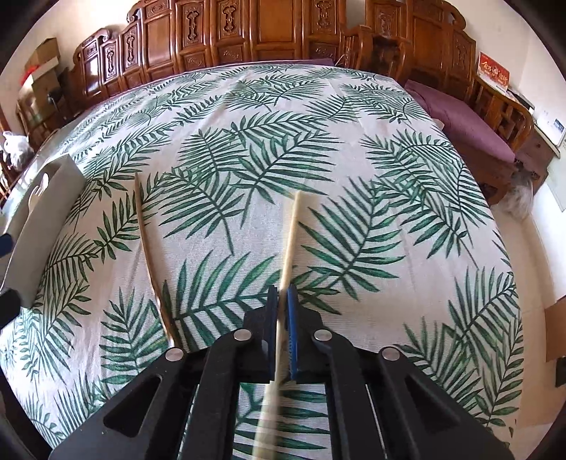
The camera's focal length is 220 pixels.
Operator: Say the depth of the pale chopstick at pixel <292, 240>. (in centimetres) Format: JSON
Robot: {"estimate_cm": 15.1}
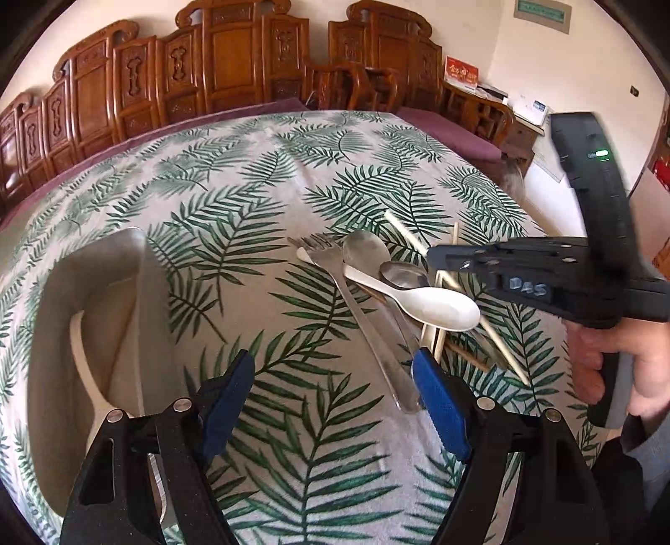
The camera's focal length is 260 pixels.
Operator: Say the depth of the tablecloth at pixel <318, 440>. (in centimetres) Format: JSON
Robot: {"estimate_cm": 13.6}
